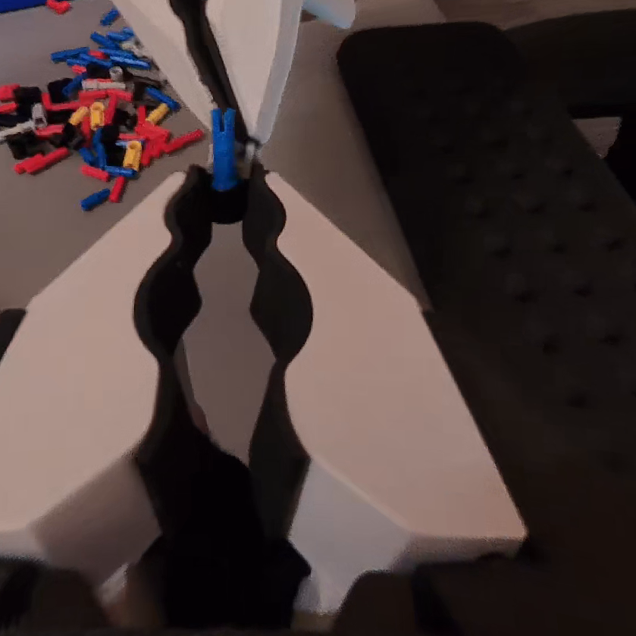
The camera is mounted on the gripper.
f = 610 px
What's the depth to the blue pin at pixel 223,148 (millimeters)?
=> About 124 mm
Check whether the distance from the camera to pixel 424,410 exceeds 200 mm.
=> No
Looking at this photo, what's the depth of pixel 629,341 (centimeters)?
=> About 24 cm
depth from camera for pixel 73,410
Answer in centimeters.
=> About 8 cm
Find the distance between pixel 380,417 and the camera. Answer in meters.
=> About 0.08 m
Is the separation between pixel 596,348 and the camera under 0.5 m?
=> Yes
